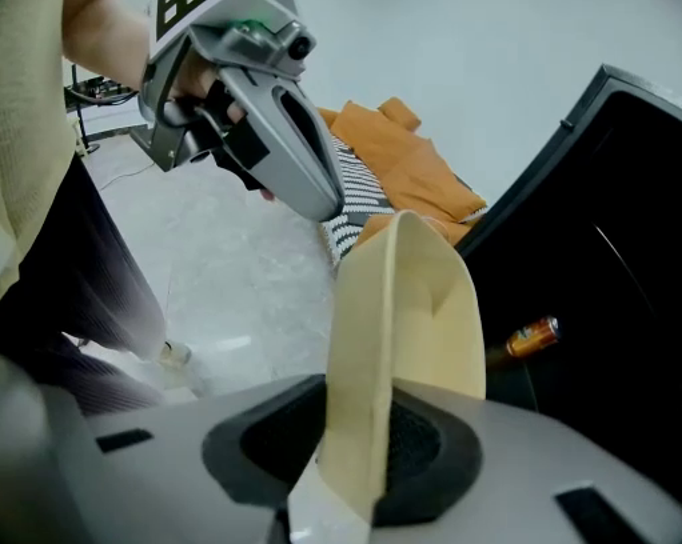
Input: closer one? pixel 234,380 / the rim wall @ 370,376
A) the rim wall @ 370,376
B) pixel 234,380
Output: A)
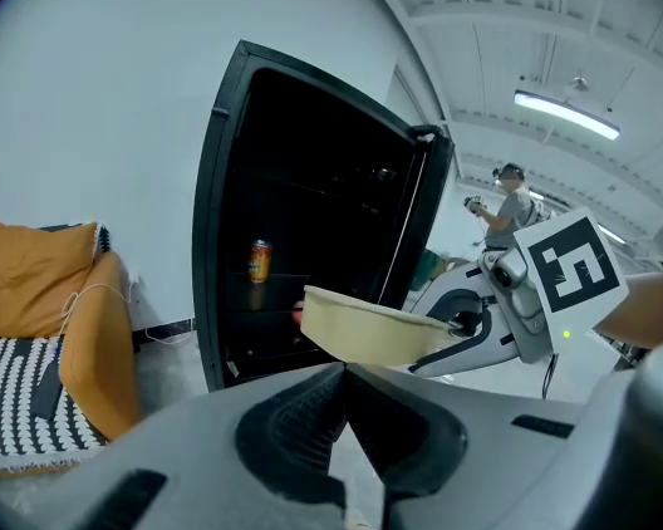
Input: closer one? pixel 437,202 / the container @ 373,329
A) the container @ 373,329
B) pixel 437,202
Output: A)
